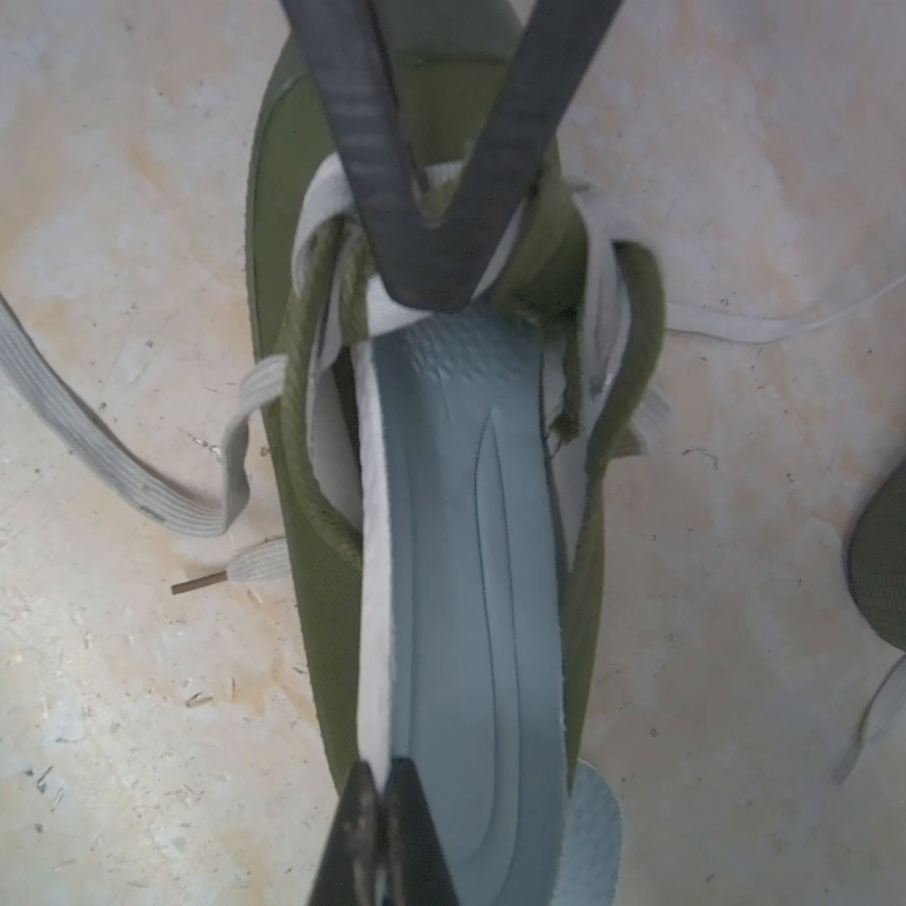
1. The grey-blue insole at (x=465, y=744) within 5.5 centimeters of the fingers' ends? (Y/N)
Y
